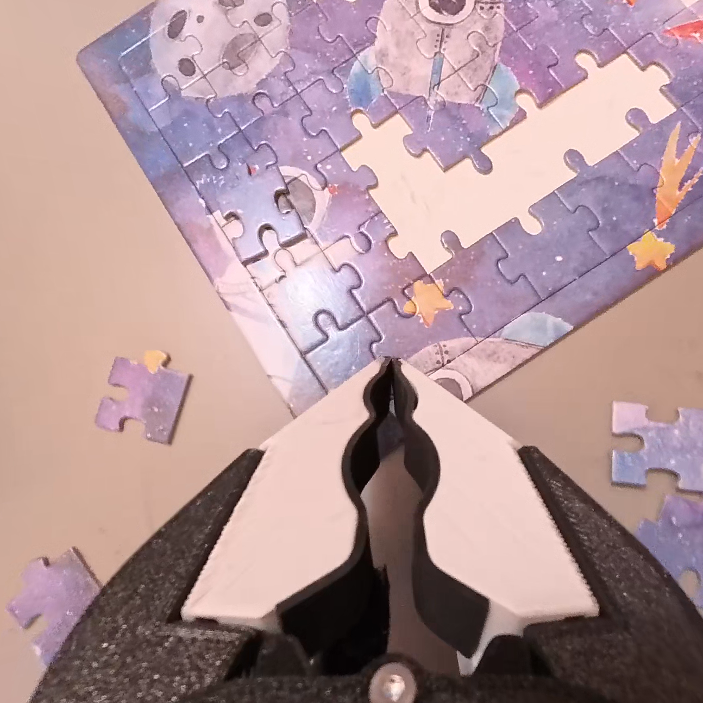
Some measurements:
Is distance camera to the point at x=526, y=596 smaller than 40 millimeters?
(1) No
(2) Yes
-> (1)
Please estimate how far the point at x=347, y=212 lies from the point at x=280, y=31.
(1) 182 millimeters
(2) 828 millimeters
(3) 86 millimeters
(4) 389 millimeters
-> (3)
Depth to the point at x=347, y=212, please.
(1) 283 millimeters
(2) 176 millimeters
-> (2)
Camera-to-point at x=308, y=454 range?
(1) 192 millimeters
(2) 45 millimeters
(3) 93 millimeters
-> (3)
